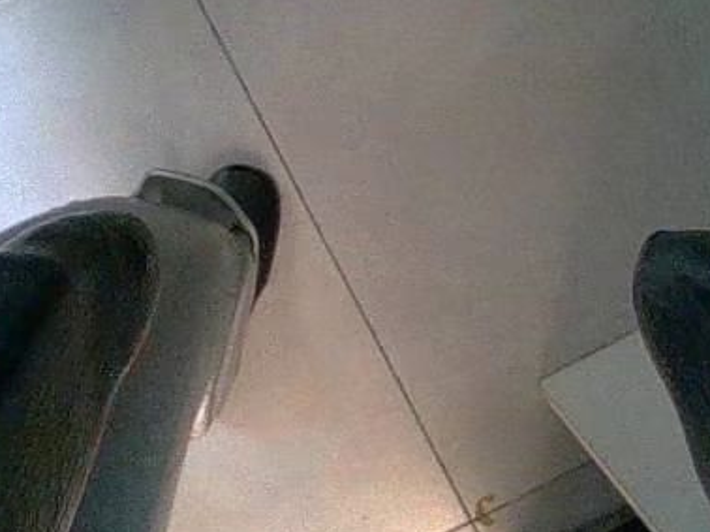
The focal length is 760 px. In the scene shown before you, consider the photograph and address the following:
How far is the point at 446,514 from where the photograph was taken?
28.13 inches

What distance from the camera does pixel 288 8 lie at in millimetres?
603

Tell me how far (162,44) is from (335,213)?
200 mm

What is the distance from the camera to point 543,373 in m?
0.68

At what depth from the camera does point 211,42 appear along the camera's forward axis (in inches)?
23.94

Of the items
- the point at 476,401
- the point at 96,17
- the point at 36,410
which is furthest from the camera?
the point at 476,401

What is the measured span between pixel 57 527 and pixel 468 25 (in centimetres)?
58.9

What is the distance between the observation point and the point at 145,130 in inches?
24.54

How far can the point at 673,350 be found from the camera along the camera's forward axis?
9.4cm

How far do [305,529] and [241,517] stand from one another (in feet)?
0.19

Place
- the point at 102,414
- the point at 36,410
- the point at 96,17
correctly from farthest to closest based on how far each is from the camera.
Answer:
the point at 96,17 → the point at 102,414 → the point at 36,410

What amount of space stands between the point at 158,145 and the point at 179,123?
26 mm

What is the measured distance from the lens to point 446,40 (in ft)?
2.01

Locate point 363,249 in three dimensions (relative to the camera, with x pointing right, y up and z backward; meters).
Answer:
(0.007, 0.015, -0.653)

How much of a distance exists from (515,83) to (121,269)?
1.894 ft

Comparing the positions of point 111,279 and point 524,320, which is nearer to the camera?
point 111,279

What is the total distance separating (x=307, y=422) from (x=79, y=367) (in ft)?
2.04

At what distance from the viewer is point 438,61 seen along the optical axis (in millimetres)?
617

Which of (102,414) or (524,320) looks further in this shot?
(524,320)

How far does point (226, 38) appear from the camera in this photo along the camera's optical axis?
607mm

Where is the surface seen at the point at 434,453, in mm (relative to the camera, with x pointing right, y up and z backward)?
(71, -166, -701)

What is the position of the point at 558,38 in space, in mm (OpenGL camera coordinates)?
(169, 188, -617)

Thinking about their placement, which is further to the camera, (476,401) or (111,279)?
(476,401)
